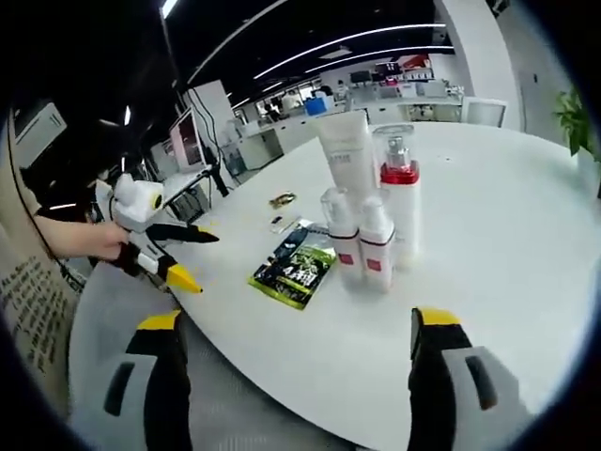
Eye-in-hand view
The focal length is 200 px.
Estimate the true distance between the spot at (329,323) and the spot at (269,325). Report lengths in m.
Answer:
approx. 0.077 m
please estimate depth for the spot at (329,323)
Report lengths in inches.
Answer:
approx. 8.0 in
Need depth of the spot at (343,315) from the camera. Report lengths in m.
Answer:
approx. 0.206 m
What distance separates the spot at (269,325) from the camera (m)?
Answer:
approx. 0.225 m
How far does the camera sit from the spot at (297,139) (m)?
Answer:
approx. 2.820 m
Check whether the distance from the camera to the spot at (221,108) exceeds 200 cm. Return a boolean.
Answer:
true
